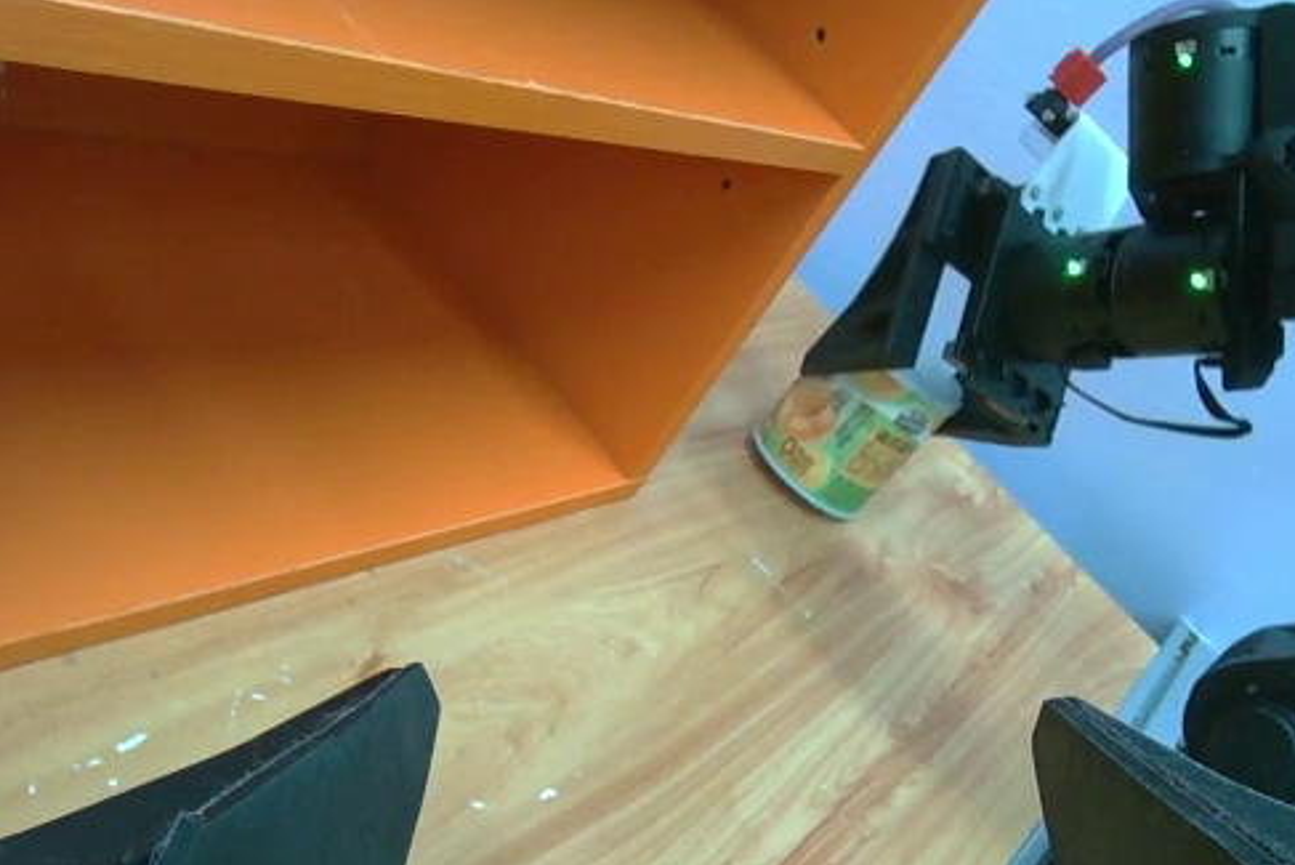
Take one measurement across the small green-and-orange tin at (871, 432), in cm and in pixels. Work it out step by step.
Actual size ≈ 6.8 cm
Endpoints: (809, 376), (906, 463)
Size in pixels = sqrt((906 - 809)^2 + (463 - 376)^2) = 130 px
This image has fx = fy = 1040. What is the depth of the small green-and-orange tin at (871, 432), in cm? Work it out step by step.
Distance = focal length * actual size / size in pixels = 1040 * 6.8 / 130 = 54.4 cm
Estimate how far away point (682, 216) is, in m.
0.420
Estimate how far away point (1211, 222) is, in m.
0.404
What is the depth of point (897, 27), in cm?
35.3
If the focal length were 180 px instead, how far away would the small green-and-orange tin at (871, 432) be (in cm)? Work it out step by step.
Distance = focal length * actual size / size in pixels = 180 * 6.8 / 130 = 9.4 cm
